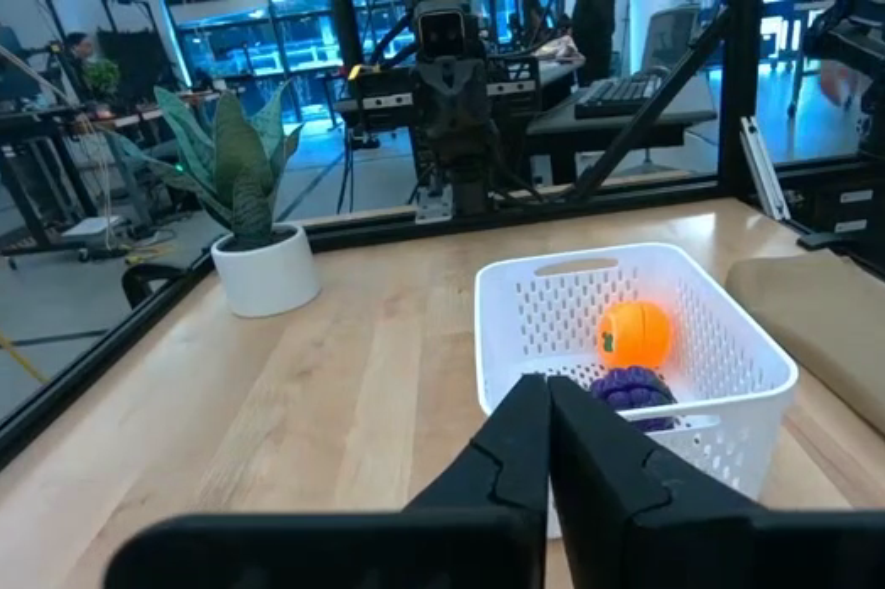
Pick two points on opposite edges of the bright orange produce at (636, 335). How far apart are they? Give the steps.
Real size: about 5.2 cm
Opposite edges: (598, 335), (673, 335)
Size in pixels = 673 - 598 = 75 px
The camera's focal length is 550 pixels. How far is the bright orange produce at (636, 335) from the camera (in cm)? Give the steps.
Depth = focal length * real size / size in pixels = 550 * 5.2 / 75 = 38.1 cm
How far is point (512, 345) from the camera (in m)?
0.420
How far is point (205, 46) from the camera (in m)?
3.834
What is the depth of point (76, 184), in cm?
354.8
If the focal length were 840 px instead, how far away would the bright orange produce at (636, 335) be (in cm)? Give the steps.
Depth = focal length * real size / size in pixels = 840 * 5.2 / 75 = 58.2 cm
